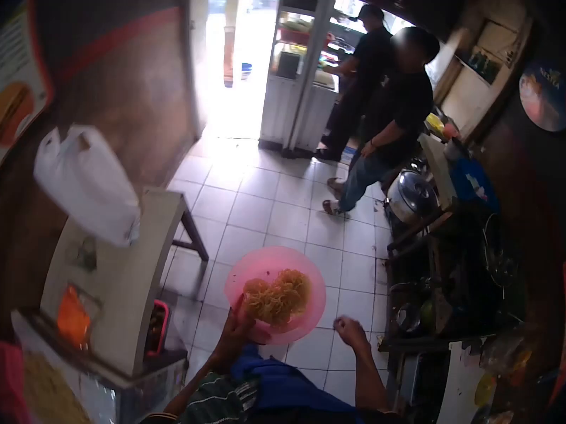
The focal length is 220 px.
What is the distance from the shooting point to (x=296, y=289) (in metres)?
0.457

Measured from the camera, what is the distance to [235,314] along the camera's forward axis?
1.340 ft

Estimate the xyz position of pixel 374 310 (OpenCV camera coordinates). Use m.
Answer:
(0.661, 0.699, 1.346)

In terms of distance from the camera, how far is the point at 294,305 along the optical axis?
440 mm

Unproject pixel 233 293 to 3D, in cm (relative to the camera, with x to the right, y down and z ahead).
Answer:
(-10.4, 17.5, 43.5)

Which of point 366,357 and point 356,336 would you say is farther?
point 356,336

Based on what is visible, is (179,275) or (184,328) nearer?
(184,328)

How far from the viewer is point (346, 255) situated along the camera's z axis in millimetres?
1547

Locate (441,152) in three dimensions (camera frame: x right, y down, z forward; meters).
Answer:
(1.282, -0.491, 1.358)

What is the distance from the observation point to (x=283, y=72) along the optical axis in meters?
1.355

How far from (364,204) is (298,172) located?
631 millimetres

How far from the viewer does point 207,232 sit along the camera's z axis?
4.786 feet

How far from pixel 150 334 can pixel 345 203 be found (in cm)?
153.5

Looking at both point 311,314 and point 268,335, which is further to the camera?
point 311,314

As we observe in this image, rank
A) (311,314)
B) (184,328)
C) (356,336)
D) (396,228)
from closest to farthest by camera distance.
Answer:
(311,314), (356,336), (184,328), (396,228)

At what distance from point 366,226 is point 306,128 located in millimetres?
954

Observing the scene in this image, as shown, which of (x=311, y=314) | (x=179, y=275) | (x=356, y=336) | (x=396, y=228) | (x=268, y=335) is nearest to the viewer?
(x=268, y=335)

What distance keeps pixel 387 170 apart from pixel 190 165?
64.80 inches

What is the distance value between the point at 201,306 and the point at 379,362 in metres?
1.301

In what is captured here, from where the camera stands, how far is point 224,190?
5.520 ft

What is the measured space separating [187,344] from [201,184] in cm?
122.0

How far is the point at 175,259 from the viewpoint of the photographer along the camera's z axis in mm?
1325

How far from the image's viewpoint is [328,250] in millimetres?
1555
